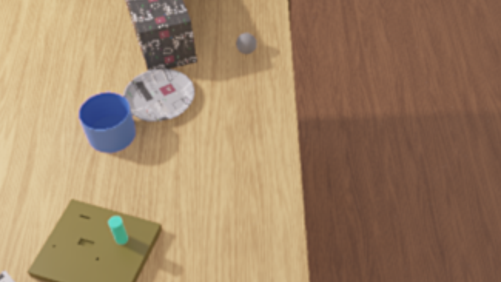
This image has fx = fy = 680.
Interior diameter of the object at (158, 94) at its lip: 134 millimeters
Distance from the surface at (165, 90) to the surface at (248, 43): 194 millimeters
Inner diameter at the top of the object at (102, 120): 90 millimeters
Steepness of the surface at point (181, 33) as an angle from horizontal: 90 degrees
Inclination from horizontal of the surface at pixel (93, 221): 1 degree
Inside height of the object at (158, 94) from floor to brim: 12 millimeters
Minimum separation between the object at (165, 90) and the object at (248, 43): 125 millimeters
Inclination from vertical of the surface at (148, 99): 90 degrees
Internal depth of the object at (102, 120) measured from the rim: 64 millimeters
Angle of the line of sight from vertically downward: 39 degrees
